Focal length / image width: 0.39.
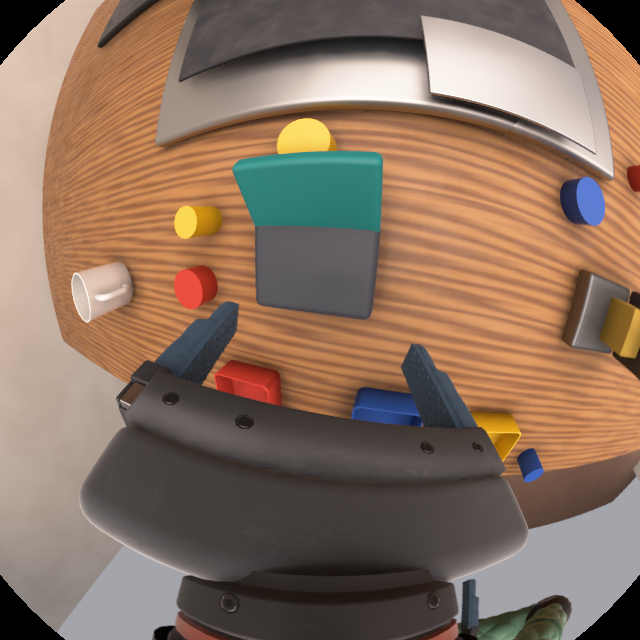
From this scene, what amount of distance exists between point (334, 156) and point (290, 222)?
0.083 meters

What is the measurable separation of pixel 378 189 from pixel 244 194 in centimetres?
12.1

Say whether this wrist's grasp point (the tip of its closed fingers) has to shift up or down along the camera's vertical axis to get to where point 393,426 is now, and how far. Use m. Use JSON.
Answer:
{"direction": "down", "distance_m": 0.020}

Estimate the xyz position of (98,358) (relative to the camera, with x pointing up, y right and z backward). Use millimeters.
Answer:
(-121, -696, -547)

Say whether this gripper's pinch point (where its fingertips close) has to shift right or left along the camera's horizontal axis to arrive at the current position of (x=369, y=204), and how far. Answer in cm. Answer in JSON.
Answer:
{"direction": "right", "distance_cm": 3.8}

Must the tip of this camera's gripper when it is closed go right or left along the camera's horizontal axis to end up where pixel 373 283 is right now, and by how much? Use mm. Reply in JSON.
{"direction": "right", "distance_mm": 49}

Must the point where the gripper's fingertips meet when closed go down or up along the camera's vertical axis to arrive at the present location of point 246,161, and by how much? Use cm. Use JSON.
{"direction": "up", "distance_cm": 14.8}

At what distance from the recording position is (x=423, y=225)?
9.12 inches

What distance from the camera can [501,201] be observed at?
195mm

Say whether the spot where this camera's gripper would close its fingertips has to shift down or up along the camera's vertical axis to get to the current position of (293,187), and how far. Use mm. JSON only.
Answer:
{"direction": "up", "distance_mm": 123}

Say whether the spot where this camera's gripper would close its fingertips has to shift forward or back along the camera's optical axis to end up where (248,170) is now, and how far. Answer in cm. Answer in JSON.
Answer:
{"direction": "forward", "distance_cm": 2.5}

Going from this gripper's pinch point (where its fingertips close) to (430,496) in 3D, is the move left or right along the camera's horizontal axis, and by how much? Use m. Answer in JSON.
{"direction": "right", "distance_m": 0.023}

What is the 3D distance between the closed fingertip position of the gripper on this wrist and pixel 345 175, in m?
0.125

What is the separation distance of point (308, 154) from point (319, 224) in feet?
0.229

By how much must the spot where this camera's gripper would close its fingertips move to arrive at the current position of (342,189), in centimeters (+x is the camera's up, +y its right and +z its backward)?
(11.7, 1.5, -2.8)

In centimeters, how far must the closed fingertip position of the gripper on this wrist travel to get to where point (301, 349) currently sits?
17.6

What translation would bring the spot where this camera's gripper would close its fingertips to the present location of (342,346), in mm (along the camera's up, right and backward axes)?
(-22, 25, -154)

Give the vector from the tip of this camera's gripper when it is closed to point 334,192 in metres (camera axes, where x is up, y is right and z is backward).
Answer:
(0.116, 0.009, -0.032)

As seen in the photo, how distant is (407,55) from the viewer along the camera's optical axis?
0.139 meters

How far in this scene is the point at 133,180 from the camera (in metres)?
0.299
